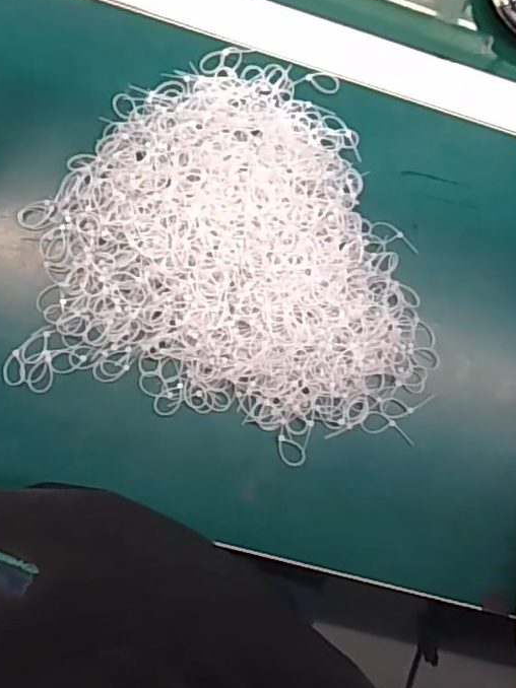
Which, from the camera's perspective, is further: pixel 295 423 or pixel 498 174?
pixel 498 174

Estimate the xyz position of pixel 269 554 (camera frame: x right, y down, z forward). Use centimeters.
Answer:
(0.8, 14.2, 42.3)

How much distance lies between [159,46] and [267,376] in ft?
0.822

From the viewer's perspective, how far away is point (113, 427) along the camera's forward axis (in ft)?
1.352

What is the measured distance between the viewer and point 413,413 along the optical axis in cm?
44.6

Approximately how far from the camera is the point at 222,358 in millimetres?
410

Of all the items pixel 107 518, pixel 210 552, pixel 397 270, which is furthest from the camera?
pixel 397 270

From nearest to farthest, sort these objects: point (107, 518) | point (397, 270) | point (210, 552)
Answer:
point (107, 518), point (210, 552), point (397, 270)

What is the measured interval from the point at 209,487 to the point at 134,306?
0.132 m

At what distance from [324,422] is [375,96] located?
245mm

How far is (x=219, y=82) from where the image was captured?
1.408 feet

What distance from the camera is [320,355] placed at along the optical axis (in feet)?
1.374

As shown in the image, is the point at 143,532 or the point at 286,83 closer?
the point at 143,532

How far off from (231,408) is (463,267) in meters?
0.204

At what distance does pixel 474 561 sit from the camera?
447 millimetres

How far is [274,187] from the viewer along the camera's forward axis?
0.414m

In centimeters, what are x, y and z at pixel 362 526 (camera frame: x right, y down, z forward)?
(7.2, 12.7, 43.8)

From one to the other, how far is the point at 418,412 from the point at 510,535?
109mm

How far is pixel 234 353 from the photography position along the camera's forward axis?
41.1 cm

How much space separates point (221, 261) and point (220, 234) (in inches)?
0.69

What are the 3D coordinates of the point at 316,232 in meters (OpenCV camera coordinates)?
(0.040, -0.076, 0.425)

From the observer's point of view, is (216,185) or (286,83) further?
(286,83)

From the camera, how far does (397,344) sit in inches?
17.30
